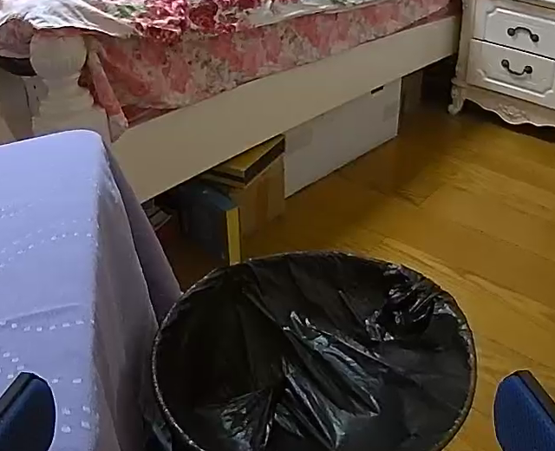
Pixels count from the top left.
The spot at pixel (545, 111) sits 180.9 cm from the camera.
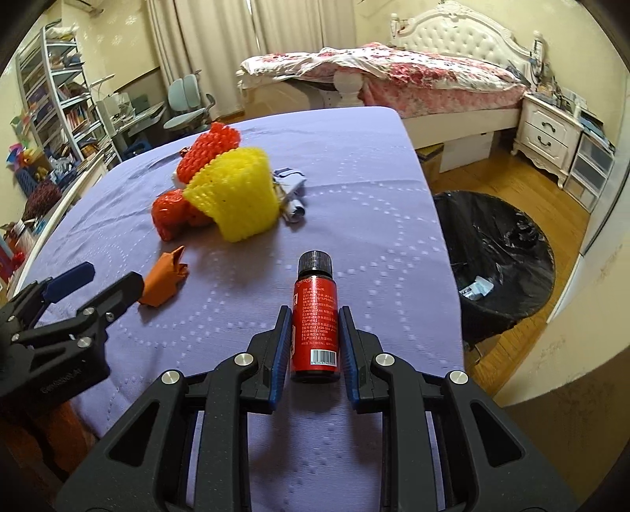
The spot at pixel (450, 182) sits 116.3 cm from the camera.
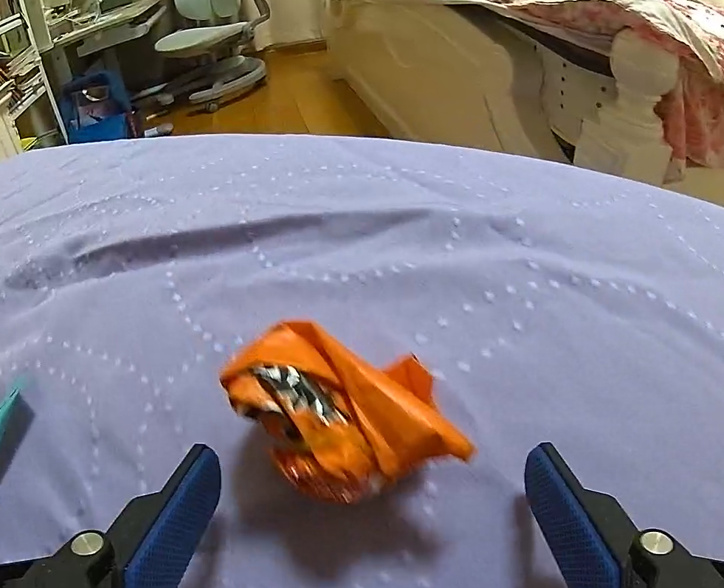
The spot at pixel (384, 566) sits 10.4 cm from the camera.
